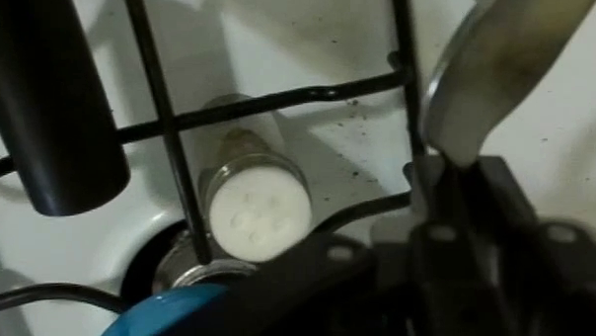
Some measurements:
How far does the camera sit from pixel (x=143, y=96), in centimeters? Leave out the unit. 33.7
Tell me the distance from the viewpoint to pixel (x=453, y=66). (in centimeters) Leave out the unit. 15.0
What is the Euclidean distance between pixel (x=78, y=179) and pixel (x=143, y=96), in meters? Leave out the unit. 0.081
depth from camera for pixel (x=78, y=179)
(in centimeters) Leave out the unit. 26.5
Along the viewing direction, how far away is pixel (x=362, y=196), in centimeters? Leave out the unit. 37.7
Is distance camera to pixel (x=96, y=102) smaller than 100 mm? No.
